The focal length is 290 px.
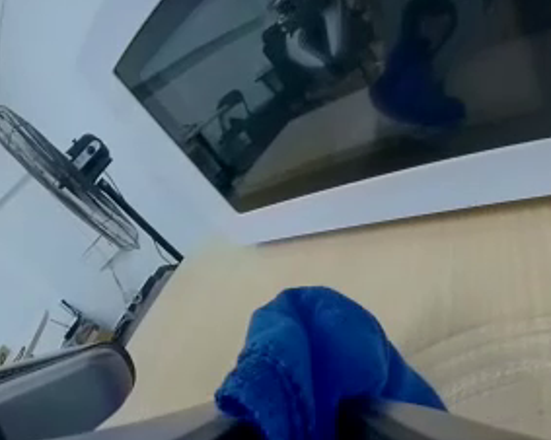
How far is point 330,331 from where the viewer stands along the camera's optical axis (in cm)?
10.7

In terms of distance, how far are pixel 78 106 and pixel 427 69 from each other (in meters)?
1.83

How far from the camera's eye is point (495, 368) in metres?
0.10

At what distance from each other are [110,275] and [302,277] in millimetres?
2656

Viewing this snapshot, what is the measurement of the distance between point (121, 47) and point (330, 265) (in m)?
0.23

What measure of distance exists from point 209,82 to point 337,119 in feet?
0.30

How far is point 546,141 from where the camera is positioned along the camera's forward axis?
117 mm

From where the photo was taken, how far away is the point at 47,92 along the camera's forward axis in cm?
147.0

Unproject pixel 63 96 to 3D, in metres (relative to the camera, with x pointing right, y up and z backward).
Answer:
(-1.180, 0.705, -1.438)

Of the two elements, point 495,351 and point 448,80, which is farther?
point 448,80

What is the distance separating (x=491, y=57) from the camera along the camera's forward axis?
11.0 cm

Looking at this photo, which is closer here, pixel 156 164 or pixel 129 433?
pixel 129 433

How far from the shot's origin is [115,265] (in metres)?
2.46

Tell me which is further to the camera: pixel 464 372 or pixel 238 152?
pixel 238 152

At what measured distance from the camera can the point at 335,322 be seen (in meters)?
0.11

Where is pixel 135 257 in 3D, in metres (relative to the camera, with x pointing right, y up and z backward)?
(-1.283, -0.326, -2.575)

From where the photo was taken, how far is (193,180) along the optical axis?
10.83 inches
